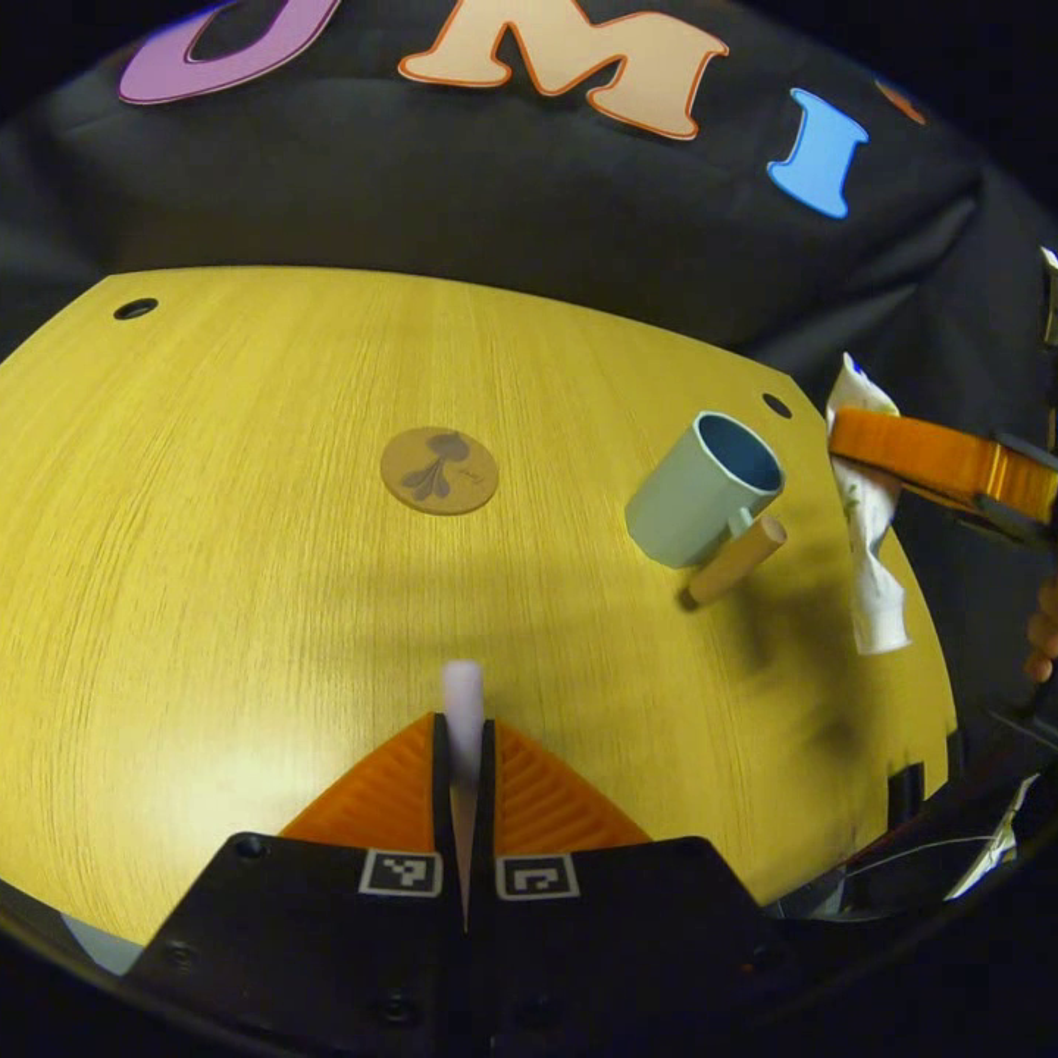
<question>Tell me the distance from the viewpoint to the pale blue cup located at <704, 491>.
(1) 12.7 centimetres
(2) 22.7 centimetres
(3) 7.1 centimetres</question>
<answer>(2) 22.7 centimetres</answer>
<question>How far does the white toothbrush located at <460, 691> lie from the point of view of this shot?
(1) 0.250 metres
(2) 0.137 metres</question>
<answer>(2) 0.137 metres</answer>
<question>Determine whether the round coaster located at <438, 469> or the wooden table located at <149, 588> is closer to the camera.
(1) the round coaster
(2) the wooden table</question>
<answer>(2) the wooden table</answer>
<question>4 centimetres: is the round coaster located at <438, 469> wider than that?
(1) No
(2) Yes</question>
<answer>(2) Yes</answer>
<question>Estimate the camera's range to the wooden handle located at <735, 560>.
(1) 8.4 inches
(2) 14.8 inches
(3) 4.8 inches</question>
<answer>(1) 8.4 inches</answer>
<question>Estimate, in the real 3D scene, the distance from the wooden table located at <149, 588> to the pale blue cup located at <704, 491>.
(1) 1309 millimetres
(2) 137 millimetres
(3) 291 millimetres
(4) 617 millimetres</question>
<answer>(3) 291 millimetres</answer>
